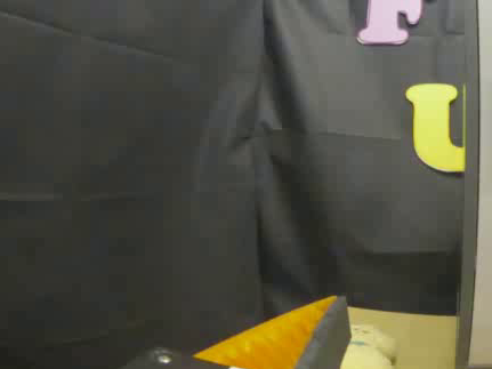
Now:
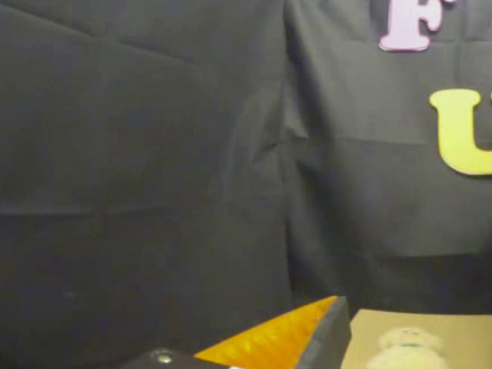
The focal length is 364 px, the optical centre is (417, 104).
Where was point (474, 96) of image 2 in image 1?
[451, 91]
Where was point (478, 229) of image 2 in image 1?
[451, 227]
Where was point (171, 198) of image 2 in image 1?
[143, 187]
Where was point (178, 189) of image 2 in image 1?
[150, 179]
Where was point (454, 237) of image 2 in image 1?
[426, 234]
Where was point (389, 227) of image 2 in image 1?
[361, 223]
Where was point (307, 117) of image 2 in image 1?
[282, 110]
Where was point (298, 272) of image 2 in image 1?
[268, 264]
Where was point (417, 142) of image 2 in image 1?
[391, 137]
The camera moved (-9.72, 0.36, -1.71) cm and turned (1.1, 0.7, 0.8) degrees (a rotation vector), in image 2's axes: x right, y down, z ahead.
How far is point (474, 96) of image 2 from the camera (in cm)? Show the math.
Match in image 1: (451, 91)
Lens distortion: small
Without the rotation = (451, 91) rotated by (-1.1, -0.7, -0.8) degrees = (446, 98)
Parallax in x = 446 - 474 = -28 px
Pixels from centre = 446 - 417 = 29 px
Depth = (focal length × move right - pixels from centre × move ahead) / parallax = (364 × (-9.72) - 29 × (-1.71)) / (-28) = (-3538.08 - (-49.59)) / (-28) = -3488.49 / (-28) = 124.6 cm
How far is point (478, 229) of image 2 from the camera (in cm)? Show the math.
Match in image 1: (451, 227)
Lens distortion: too large to triangulate
Depth by eye ≈ 109.8 cm
